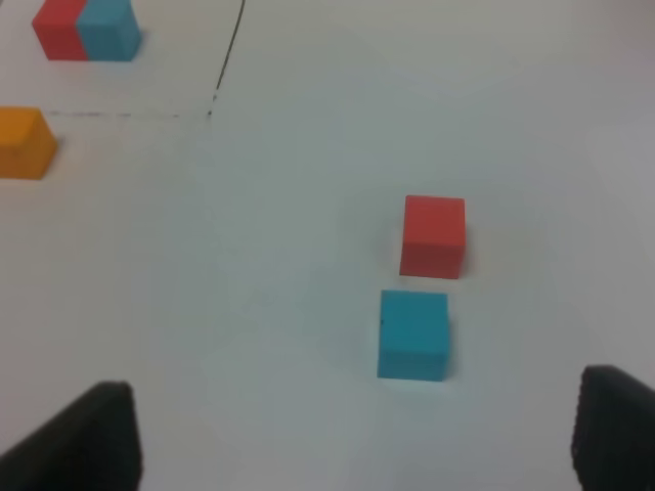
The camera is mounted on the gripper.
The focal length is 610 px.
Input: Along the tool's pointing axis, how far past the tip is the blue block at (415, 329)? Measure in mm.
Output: 206
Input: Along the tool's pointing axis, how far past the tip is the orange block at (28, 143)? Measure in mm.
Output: 364
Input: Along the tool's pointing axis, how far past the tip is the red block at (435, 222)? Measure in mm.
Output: 268
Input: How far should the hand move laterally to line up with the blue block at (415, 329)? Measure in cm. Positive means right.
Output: 4.7
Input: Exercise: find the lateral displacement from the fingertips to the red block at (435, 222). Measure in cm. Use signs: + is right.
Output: 6.6
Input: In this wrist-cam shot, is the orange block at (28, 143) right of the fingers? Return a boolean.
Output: False
